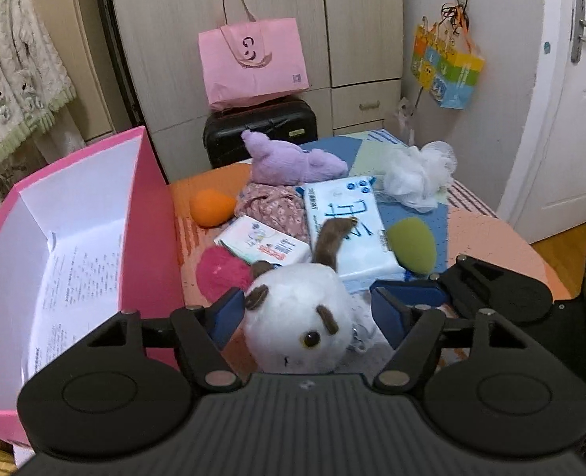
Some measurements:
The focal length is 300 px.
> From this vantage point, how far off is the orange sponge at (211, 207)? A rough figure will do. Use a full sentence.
In this image, the depth of the orange sponge at (211, 207) is roughly 29 centimeters.
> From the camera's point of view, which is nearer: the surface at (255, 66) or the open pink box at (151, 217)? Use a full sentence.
Of the surface at (255, 66) and the open pink box at (151, 217), the one in front from the camera's view is the open pink box at (151, 217).
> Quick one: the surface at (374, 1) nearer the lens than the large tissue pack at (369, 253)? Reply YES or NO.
NO.
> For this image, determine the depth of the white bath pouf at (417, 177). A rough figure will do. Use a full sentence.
Along the camera's viewing axis, the white bath pouf at (417, 177) is 28 centimeters out.
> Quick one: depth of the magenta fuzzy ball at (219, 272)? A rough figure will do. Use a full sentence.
The magenta fuzzy ball at (219, 272) has a depth from the camera of 21 centimeters.
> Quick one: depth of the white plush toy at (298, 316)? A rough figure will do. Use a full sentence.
The white plush toy at (298, 316) lies at roughly 16 centimeters from the camera.
